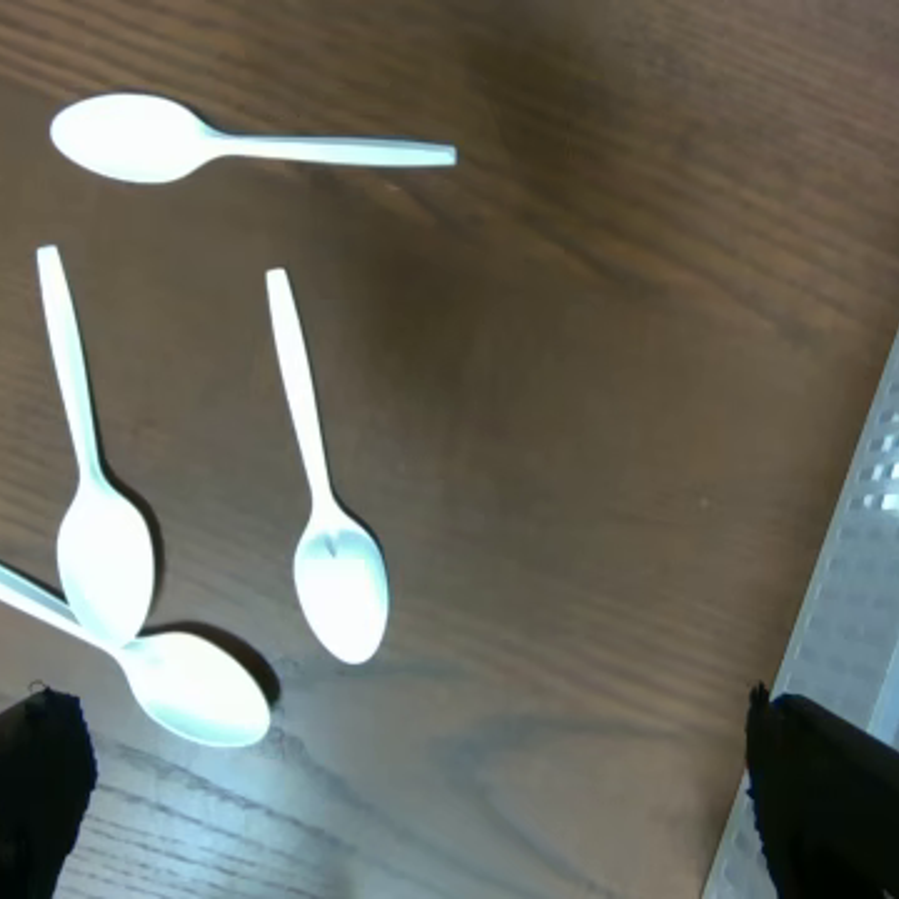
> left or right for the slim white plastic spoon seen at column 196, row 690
left
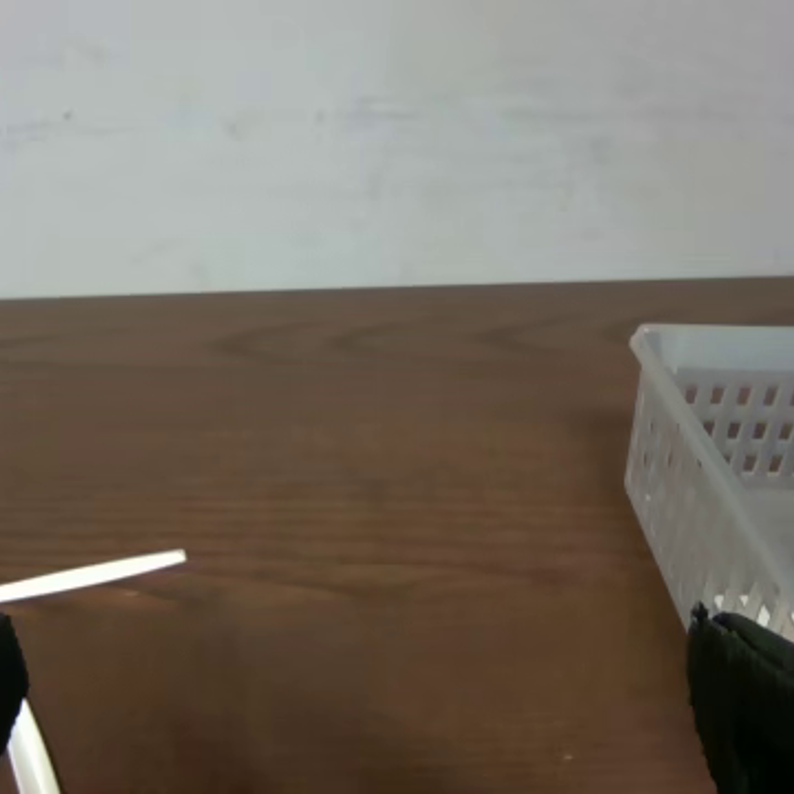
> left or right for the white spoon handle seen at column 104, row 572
left
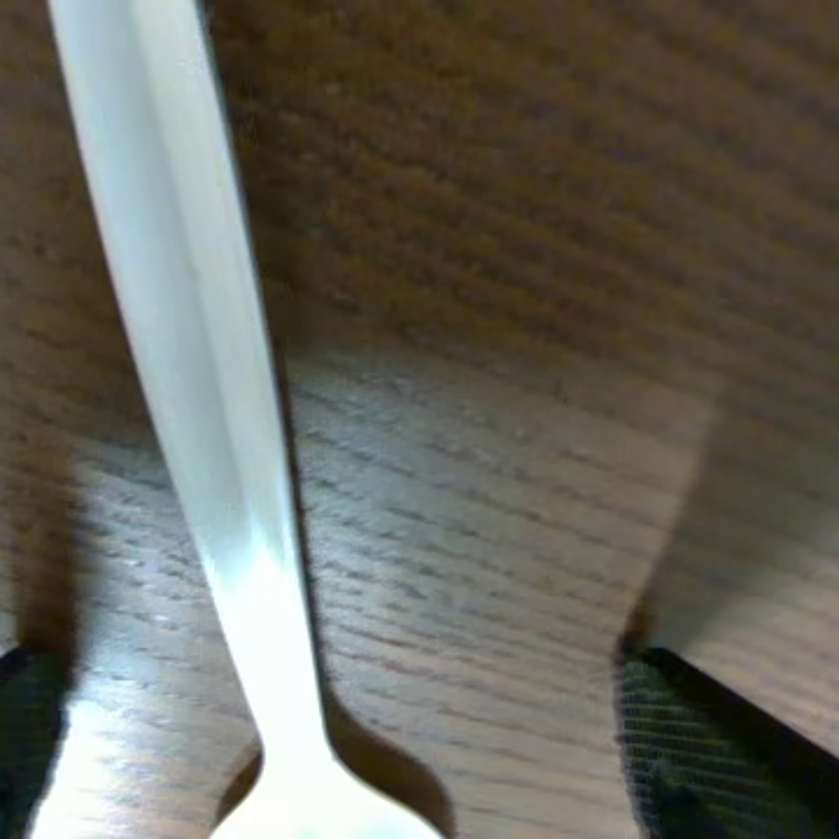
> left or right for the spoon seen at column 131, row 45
left
